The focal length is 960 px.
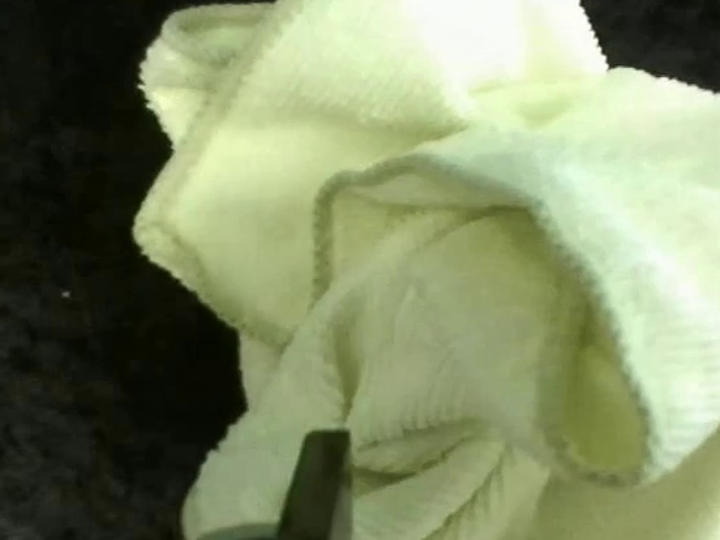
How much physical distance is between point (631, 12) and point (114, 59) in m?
0.130

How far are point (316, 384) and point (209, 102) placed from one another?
0.213 ft

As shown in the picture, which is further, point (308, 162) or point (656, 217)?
point (308, 162)

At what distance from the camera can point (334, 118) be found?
0.687 ft

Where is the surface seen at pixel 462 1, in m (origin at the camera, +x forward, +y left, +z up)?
(0.212, -0.023, 0.058)

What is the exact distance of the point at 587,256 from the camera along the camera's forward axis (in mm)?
149

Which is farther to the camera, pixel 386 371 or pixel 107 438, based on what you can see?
pixel 107 438

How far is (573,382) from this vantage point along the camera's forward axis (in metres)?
0.159

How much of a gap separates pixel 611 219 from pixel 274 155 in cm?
8.4

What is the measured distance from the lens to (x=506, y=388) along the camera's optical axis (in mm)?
163

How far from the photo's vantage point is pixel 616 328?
14.4 cm

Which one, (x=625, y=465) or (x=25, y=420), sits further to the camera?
(x=25, y=420)

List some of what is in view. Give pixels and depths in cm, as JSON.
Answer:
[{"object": "crumpled pale green towel", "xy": [505, 252], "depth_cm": 17.2}]

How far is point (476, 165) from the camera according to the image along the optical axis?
0.167 m

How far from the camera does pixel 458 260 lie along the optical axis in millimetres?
177

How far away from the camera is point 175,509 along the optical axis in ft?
0.738

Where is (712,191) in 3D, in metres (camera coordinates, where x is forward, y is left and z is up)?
(0.172, -0.065, 0.014)

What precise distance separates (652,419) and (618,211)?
3.6 centimetres
